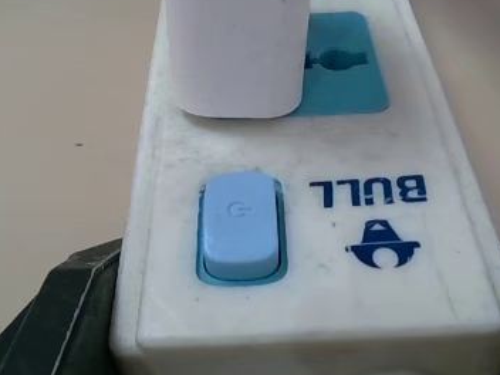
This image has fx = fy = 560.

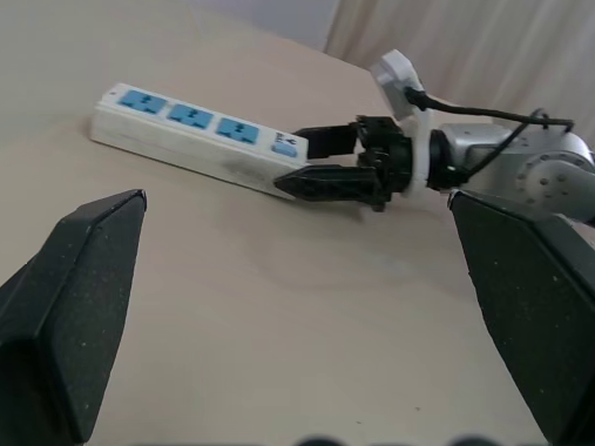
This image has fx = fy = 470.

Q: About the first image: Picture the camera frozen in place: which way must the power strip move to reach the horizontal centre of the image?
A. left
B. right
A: A
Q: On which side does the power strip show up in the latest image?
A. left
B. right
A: A
